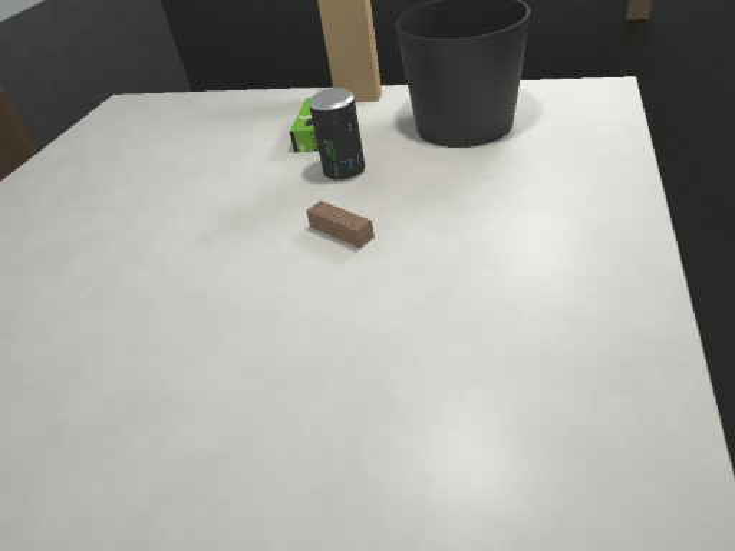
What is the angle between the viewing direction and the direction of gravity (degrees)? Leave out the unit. 50
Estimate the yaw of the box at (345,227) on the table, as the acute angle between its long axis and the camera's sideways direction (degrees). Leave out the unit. 41
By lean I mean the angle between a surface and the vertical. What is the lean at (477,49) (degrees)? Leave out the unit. 6
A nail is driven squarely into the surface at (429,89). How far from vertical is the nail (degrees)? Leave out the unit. 84
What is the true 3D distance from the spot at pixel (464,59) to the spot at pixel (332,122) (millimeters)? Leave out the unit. 202
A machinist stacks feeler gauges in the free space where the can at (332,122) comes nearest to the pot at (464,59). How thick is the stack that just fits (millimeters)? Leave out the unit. 101
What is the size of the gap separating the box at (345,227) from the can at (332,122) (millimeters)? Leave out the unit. 88
